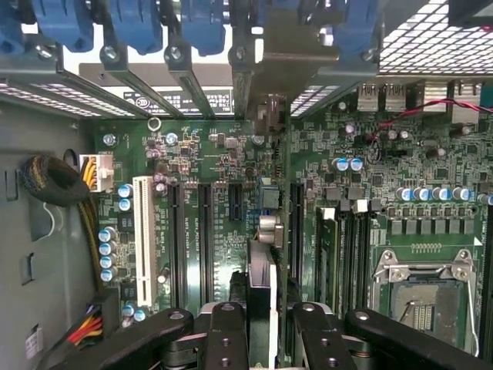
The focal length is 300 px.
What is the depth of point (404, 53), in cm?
13.7
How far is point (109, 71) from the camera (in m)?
0.097
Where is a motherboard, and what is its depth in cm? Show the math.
Position in the image: (389, 203)
Edges: (99, 204), (485, 235)
Span in the image = √((485 − 99)² + (235 − 204)²) = 387 px
Real span ≈ 27.4 cm
Depth = focal length × real span / span in the image = 300 × 27.4 / 387 = 21.2 cm
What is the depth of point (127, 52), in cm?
9.5
